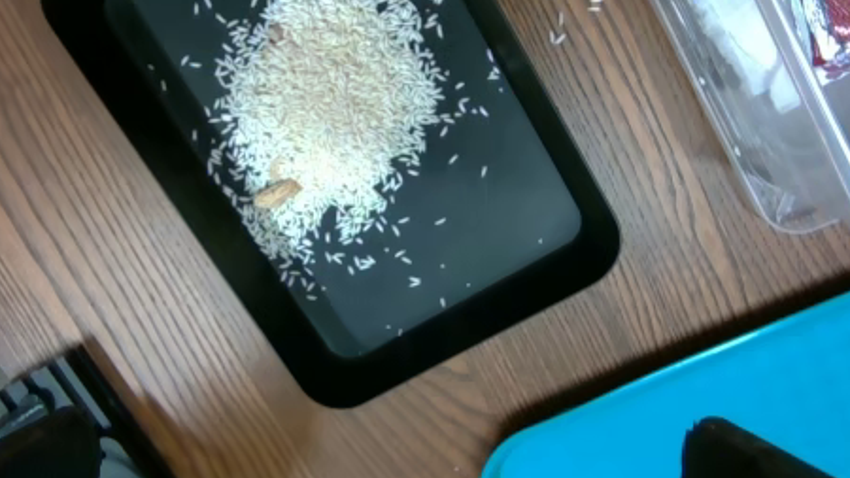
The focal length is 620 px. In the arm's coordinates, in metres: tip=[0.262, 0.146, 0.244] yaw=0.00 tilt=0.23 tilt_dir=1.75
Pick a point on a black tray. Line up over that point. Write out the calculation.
Black tray: pixel (524, 244)
Spot straight below the gripper: (412, 182)
Gap right in the picture ≈ 0.063 m
Gap up in the picture ≈ -0.035 m
Picture right, in the arm's axes = (cos(yaw), sin(yaw)) = (cos(0.00), sin(0.00)) = (1.000, 0.000)
Picture up, in the arm's axes = (-sin(yaw), cos(yaw)) = (0.000, 1.000)
Move = gap right * picture right + gap up * picture up = 0.063 * (1.000, 0.000) + (-0.035) * (0.000, 1.000) = (0.063, -0.035) m
Goal = tip + move = (0.262, 0.146) + (0.063, -0.035) = (0.325, 0.111) m
Distance to move = sqrt(0.063^2 + (-0.035)^2) = 0.072 m
Already lined up (within 0.02 m)? 0.072 >= 0.02, so no
